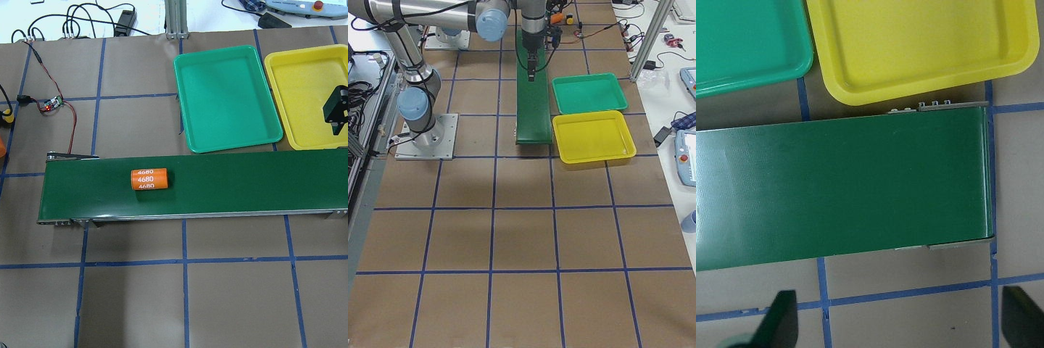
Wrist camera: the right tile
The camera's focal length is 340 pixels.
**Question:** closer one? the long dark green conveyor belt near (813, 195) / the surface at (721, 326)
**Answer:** the long dark green conveyor belt near (813, 195)

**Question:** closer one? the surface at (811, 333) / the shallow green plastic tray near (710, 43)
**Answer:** the shallow green plastic tray near (710, 43)

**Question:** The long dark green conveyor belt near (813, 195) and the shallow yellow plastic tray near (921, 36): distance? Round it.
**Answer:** ~24 cm

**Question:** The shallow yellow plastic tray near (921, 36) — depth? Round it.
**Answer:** ~42 cm

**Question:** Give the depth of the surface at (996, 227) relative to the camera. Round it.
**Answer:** ~46 cm

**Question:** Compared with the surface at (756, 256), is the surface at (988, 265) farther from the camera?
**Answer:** yes

